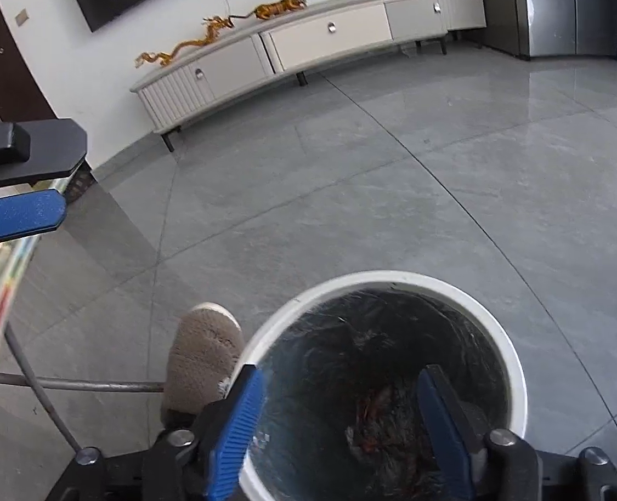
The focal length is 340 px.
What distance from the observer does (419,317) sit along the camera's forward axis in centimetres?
31.0

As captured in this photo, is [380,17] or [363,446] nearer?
[363,446]

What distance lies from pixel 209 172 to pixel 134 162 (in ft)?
2.722

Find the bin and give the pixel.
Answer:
(502, 343)

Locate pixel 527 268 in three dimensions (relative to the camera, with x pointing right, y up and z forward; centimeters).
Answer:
(41.2, -2.6, 54.1)

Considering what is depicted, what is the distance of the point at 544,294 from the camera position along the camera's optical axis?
0.493m

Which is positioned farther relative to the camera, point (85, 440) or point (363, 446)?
point (85, 440)

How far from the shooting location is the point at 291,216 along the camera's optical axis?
859mm

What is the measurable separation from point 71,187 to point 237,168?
1436mm

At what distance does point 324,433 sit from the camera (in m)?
0.356

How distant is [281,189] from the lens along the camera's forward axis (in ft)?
3.152

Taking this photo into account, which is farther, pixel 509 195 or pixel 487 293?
pixel 509 195

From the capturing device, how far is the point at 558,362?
1.333ft

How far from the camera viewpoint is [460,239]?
0.638 metres

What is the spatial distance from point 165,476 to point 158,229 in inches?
43.99

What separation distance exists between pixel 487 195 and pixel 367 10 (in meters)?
1.173

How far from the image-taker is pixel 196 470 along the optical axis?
6.9 cm

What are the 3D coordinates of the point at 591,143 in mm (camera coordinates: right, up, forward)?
(841, 361, 721)

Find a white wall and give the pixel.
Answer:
(45, 15)
